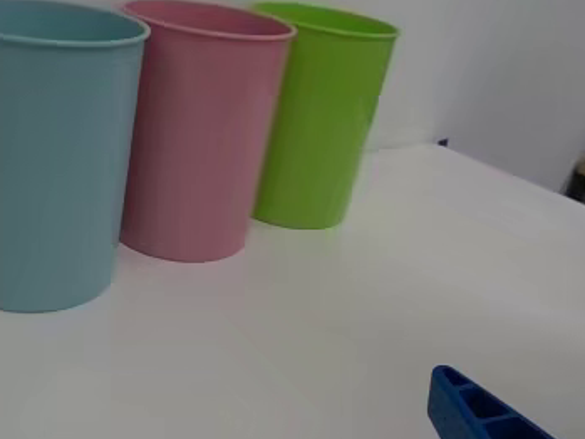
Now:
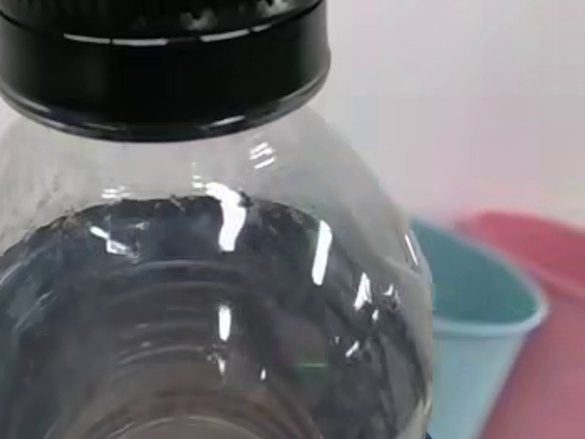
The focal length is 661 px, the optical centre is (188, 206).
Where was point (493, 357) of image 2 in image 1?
[120, 60]
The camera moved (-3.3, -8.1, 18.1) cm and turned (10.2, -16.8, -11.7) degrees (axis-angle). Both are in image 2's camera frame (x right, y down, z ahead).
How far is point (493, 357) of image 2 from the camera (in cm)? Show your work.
Same point in image 1: (120, 60)
Lens distortion: small
With the camera's turn undone = (120, 60) rotated by (-10.2, 16.8, 11.7) degrees = (333, 188)
Shift in y = 188 - 357 = -169 px
Pixels from centre = 188 - 206 = -18 px
Depth = (focal length · move down - pixels from centre · move ahead) / shift = (661 · (-8.1) - (-18) · 18.1) / (-169) = (-5354.1 - (-325.8)) / (-169) = -5028.3 / (-169) = 29.8 cm
